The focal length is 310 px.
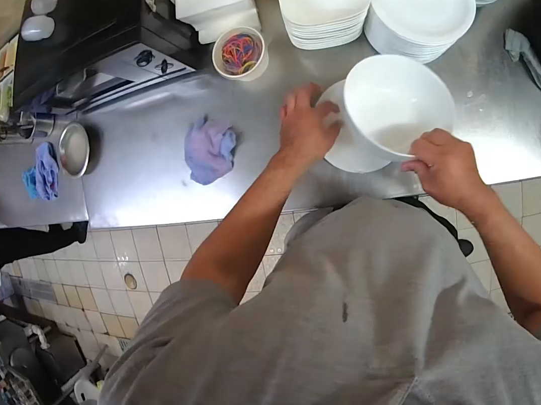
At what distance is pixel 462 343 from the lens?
0.612ft

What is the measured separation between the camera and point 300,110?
547 mm

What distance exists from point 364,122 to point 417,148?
0.091m

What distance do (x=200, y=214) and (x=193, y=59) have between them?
1.170ft

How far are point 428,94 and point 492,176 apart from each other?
280 mm

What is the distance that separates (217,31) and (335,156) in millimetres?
390

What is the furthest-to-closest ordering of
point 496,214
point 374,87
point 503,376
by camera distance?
point 374,87 → point 496,214 → point 503,376

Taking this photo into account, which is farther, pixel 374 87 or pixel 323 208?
pixel 323 208

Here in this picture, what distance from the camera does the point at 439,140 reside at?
0.374 m

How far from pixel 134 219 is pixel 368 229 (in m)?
0.643

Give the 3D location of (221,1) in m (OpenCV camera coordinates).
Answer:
(-0.115, -0.371, 0.494)

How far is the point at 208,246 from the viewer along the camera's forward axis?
43.4cm

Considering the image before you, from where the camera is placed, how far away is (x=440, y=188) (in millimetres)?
381

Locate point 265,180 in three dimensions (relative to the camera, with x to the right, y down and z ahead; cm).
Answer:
(-0.8, -3.6, 51.1)

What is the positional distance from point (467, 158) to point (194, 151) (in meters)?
0.536

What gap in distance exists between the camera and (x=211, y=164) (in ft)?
2.180

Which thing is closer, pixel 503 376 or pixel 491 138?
pixel 503 376

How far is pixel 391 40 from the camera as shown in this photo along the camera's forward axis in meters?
0.490

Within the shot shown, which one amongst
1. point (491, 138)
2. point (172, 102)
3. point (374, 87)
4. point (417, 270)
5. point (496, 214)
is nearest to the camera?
point (417, 270)

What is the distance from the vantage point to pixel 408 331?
206 millimetres

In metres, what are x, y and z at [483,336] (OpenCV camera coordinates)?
(0.163, 0.115, 0.189)

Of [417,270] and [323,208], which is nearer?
[417,270]

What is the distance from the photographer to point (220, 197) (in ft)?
2.366
